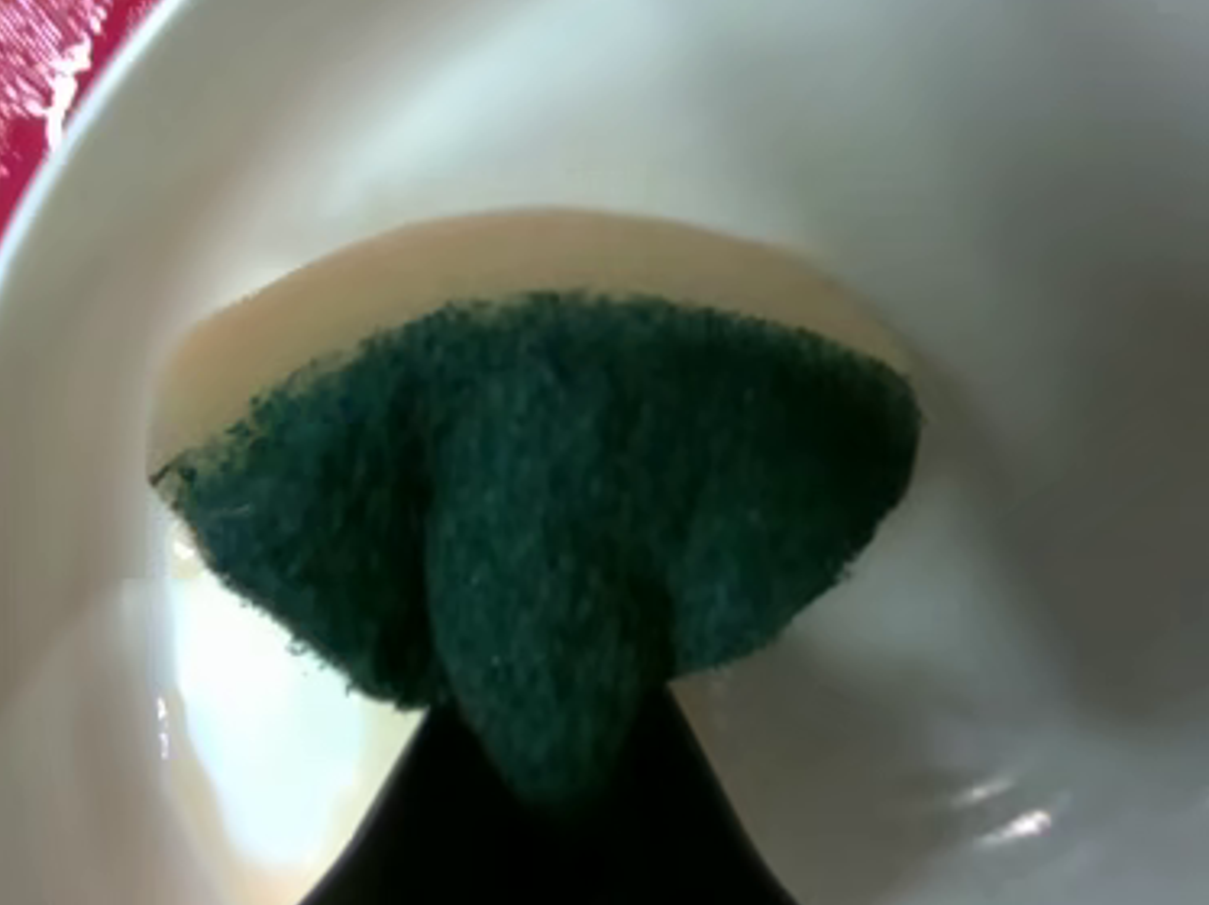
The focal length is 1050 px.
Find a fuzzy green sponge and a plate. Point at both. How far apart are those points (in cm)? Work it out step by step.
Fuzzy green sponge: pixel (541, 499), depth ≈ 7.9 cm
Plate: pixel (1094, 40), depth ≈ 9.3 cm
Offset across the image ≈ 6.3 cm
Depth offset = 9.3 - 7.9 = 1.4 cm
Distance = √(offset across the image² + depth offset²) = √(6.3² + 1.4²) = 6.5 cm
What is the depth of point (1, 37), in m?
0.096
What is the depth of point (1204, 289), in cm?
9.9
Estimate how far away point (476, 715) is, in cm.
7.8
